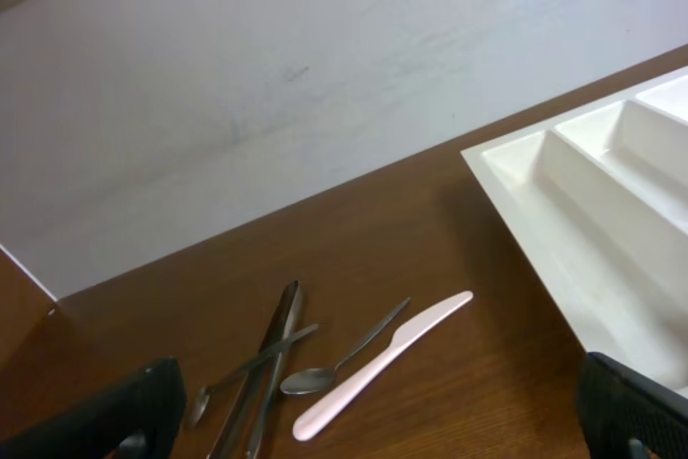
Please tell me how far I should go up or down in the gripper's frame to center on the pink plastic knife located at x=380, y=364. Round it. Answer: You'd move 6 in down.
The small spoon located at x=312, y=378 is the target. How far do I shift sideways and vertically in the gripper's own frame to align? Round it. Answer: Move the gripper 2 in left and 7 in down.
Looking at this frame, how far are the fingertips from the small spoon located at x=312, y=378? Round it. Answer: About 10 in straight-line.
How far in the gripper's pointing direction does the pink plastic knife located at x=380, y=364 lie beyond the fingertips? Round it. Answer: Roughly 7 in ahead of the tips.
